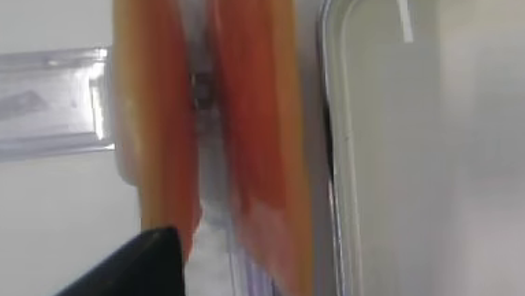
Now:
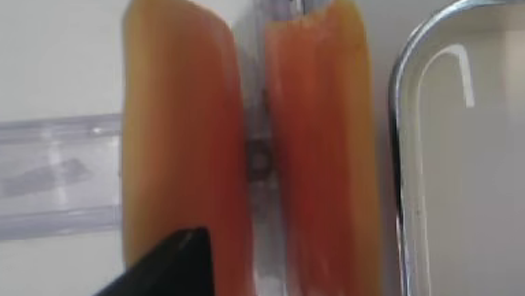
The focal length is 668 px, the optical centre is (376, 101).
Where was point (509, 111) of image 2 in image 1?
[428, 48]
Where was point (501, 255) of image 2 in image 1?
[422, 177]
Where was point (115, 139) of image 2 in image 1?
[69, 71]
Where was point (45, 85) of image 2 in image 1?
[2, 23]
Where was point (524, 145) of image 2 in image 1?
[442, 79]
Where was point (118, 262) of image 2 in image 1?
[73, 185]
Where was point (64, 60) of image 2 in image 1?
[19, 0]
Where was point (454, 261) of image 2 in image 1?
[381, 182]
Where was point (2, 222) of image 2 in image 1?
out of view
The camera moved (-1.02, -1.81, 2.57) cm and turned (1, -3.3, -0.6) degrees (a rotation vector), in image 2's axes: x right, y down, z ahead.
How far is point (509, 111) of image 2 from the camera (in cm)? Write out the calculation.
Same point in image 1: (428, 48)
Lens distortion: small
With the camera's turn undone = (428, 48) rotated by (-1, 3.3, 0.6) degrees = (467, 60)
Disparity in y = 60 - 111 = -51 px
Pixels from centre = 60 - 101 = -41 px
Depth = (focal length * move down - pixels from centre * move ahead) / disparity = (668 * (-1.81) - (-41) * 2.57) / (-51) = (-1209.08 - (-105.37)) / (-51) = -1103.71 / (-51) = 21.6 cm
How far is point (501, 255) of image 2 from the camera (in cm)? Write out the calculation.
Same point in image 1: (422, 177)
Lens distortion: small
With the camera's turn undone = (422, 177) rotated by (-1, 3.3, 0.6) degrees = (460, 190)
Disparity in y = 190 - 255 = -65 px
Pixels from centre = 190 - 101 = 89 px
Depth = (focal length * move down - pixels from centre * move ahead) / disparity = (668 * (-1.81) - 89 * 2.57) / (-65) = (-1209.08 - 228.73) / (-65) = -1437.81 / (-65) = 22.1 cm
